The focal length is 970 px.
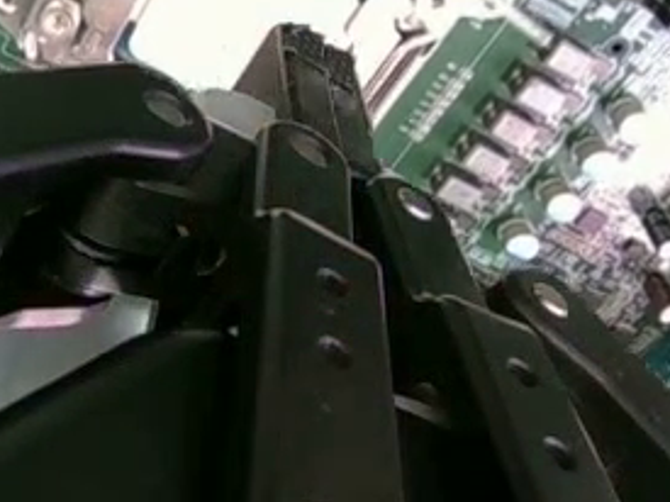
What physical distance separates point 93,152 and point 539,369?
0.167 feet

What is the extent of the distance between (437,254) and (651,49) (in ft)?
0.418

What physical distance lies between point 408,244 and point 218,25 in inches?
4.11

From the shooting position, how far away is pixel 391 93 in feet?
0.733

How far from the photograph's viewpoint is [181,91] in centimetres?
11.9

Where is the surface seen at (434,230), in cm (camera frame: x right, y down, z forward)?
(1.3, -0.3, 12.9)

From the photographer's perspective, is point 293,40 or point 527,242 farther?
point 527,242

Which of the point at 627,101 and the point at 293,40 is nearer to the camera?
the point at 293,40

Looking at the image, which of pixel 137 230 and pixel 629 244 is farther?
pixel 629 244

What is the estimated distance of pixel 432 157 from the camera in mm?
240

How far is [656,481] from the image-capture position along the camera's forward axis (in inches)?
4.27

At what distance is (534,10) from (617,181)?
5.3cm

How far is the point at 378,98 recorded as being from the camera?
22.4cm

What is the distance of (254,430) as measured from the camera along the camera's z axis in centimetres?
7.3

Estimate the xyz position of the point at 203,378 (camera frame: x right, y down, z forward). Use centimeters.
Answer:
(-1.2, 1.1, 8.5)

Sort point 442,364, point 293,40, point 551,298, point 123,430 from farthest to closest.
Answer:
1. point 293,40
2. point 551,298
3. point 442,364
4. point 123,430

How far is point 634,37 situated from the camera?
0.733 ft

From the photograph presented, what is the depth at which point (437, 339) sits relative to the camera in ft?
0.341

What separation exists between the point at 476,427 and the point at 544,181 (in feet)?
0.529

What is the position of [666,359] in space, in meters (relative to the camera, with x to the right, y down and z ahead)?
(0.089, 0.029, 0.280)

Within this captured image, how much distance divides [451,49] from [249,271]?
14.0 cm

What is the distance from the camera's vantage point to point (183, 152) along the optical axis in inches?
4.29

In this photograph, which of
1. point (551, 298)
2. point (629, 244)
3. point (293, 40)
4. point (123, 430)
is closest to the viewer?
point (123, 430)
